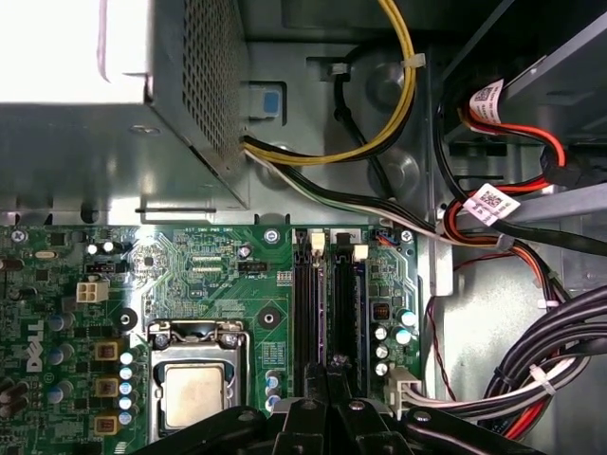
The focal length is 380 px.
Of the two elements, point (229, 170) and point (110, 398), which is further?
point (110, 398)

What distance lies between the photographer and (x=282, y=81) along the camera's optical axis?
21.9cm

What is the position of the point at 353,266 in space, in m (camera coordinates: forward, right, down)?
(0.187, 0.025, 0.017)

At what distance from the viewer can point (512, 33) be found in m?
0.15

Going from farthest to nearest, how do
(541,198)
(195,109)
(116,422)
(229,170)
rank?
(116,422) → (229,170) → (541,198) → (195,109)

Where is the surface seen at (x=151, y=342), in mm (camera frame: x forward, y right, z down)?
(193, -78, 57)

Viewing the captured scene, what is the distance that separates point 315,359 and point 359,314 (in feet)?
0.12

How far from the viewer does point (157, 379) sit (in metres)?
0.19

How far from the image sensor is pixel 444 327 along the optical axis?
0.22 m

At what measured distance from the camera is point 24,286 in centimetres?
19.5

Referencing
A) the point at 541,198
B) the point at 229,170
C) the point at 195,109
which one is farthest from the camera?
the point at 229,170

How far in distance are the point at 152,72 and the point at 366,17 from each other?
0.552ft

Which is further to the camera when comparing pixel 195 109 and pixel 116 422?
pixel 116 422

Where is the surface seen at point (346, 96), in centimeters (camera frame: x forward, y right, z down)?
(22.0, 2.6, -8.0)

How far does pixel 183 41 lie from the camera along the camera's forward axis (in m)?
0.08

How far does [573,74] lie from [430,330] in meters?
0.14

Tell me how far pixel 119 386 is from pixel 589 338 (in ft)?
0.70

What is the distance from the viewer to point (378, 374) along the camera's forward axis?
18.9 cm

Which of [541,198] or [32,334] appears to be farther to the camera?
[32,334]

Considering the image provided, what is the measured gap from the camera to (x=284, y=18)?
196 mm

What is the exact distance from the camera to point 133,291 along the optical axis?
19.8cm

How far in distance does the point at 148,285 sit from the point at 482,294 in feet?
0.62

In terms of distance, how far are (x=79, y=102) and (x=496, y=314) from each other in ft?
0.76
